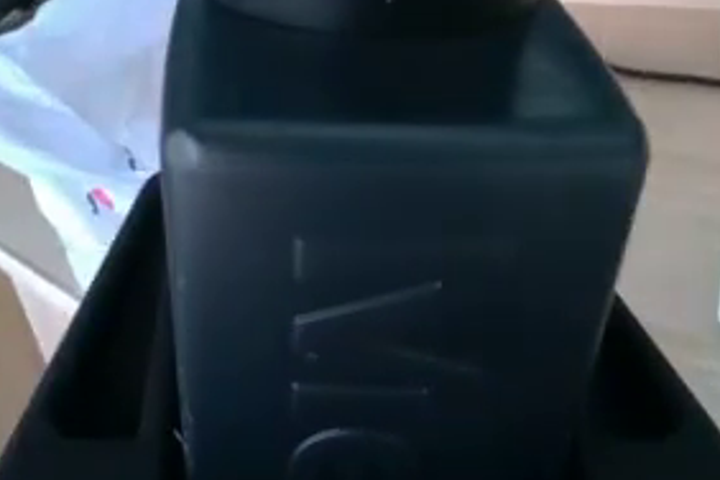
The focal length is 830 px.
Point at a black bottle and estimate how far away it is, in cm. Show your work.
Position in the image: (407, 144)
Endpoints: (164, 181), (642, 181)
Size in the image = 642 - 164 = 478 px
True size ≈ 3.5 cm
Depth = focal length × true size / size in the image = 830 × 3.5 / 478 = 6.1 cm
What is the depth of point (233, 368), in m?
0.069
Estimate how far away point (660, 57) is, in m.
0.564
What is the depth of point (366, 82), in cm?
6.4
